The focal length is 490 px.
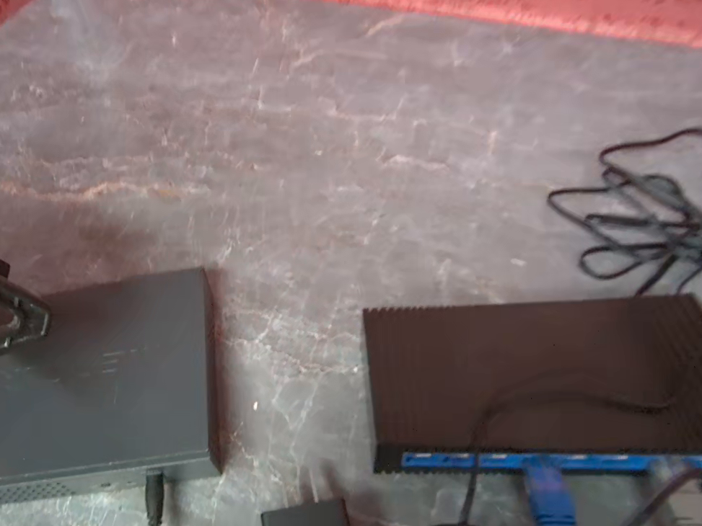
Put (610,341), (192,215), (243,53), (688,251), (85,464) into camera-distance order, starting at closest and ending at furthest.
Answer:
(85,464) → (610,341) → (688,251) → (192,215) → (243,53)

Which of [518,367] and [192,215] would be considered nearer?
[518,367]

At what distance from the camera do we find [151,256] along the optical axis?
0.991 feet

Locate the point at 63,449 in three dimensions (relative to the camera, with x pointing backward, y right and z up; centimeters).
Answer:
(-20.2, -13.3, -8.3)

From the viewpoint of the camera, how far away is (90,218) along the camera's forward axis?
1.052 feet

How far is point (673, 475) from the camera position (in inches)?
8.65

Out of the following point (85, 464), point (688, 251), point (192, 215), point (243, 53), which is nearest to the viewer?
point (85, 464)

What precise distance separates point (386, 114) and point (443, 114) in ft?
0.126

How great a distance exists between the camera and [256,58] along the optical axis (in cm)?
42.7

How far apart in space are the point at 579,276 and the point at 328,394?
0.145m

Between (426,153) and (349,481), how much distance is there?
0.686 ft

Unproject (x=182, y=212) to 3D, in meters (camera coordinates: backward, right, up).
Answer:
(-0.323, -0.117, 0.033)

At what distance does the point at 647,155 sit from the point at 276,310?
0.237 m

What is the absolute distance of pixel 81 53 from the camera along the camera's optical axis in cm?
45.0

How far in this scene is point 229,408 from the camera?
0.244m

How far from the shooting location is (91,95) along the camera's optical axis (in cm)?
40.7

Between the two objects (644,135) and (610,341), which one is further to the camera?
(644,135)

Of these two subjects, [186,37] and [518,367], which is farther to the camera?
[186,37]

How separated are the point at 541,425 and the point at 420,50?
301 mm

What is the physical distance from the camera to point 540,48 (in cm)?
41.1

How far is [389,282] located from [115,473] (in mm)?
173

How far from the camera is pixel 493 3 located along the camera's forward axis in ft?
1.501

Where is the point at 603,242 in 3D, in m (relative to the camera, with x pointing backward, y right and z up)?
(-0.307, 0.130, 0.010)
